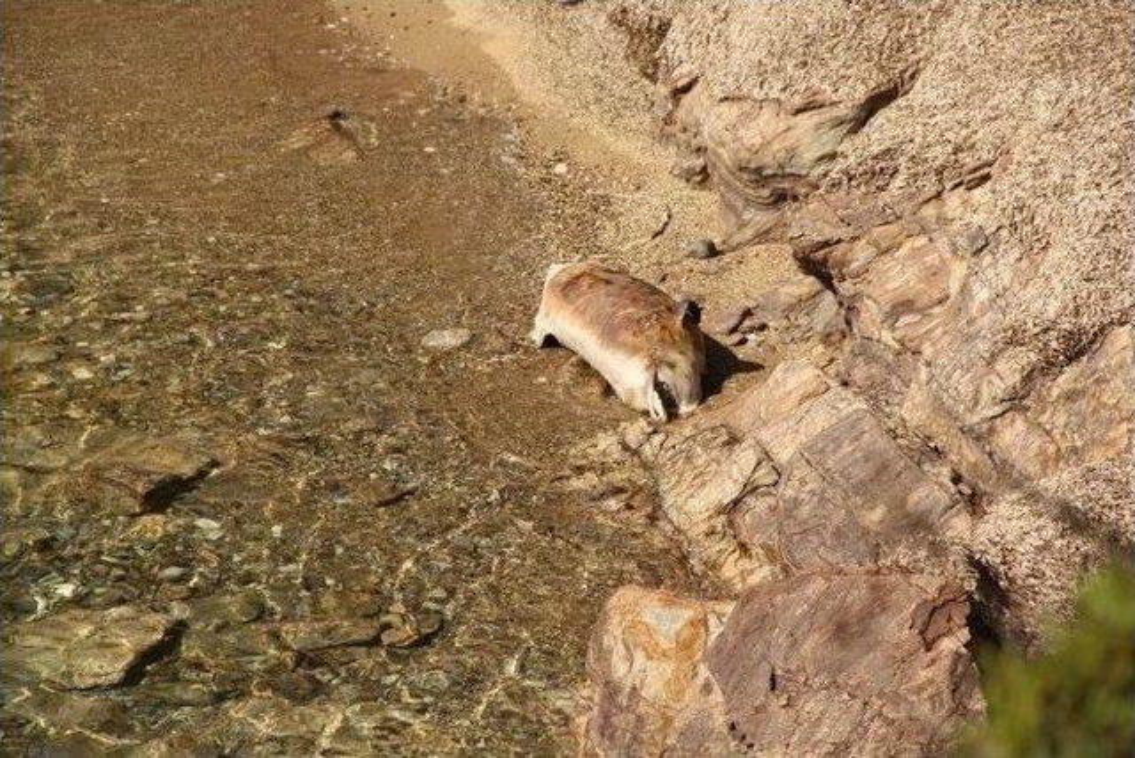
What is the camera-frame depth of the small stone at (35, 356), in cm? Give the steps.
Edges: (13, 358), (58, 355)
Real size across the line of sight ≈ 38.5 cm
Size in the image = √((58 − 13)² + (358 − 355)²) = 45 px
Focal length ≈ 1310 px
Depth = focal length × real size / size in the image = 1310 × 38.5 / 45 = 1120.8 cm
